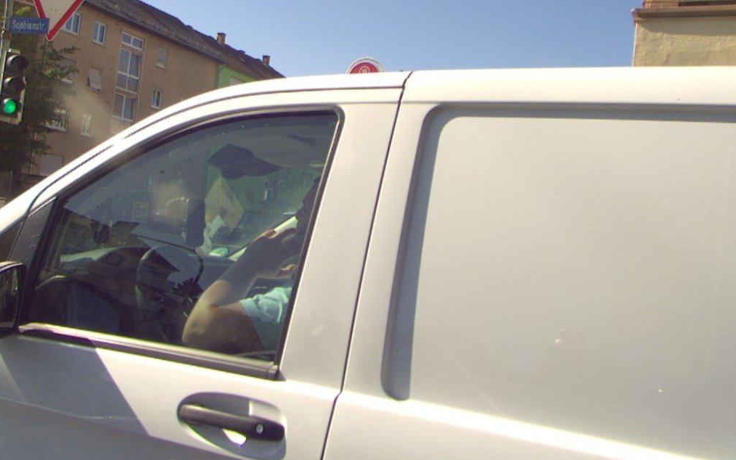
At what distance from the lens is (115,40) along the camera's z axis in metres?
42.7

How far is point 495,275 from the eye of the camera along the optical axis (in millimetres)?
1583

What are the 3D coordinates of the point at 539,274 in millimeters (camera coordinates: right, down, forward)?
(347, 88, 1562)

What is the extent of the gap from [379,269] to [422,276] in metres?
0.10

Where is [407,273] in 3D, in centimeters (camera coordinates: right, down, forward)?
(8, 9, 165)

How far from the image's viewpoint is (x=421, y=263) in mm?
1622

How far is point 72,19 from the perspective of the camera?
370 inches

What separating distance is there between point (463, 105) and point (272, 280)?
78.5 inches

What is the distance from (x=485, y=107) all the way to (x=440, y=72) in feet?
0.35

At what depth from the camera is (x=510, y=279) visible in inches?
61.9

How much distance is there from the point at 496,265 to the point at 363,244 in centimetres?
31

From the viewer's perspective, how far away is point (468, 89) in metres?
1.28

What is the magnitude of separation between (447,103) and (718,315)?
0.61 m

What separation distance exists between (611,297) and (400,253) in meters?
0.43

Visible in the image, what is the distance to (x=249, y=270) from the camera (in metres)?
3.07

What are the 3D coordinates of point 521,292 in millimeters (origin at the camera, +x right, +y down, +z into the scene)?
(313, 125, 1574)

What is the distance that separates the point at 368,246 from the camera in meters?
1.47

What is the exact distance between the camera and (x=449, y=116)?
4.24 ft
